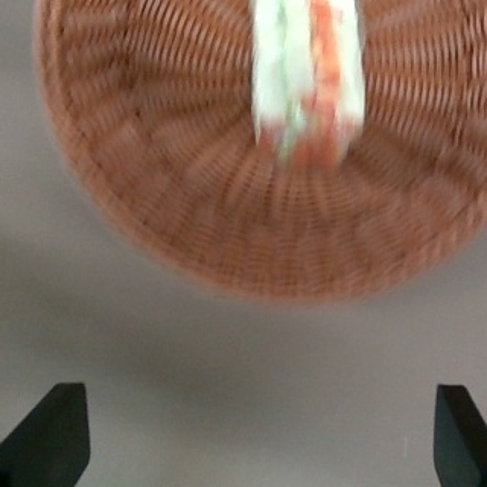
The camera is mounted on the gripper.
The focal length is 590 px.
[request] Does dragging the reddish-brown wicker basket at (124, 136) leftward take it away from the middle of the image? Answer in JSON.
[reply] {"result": "yes"}
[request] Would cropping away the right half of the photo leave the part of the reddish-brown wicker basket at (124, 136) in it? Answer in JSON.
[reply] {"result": "yes"}
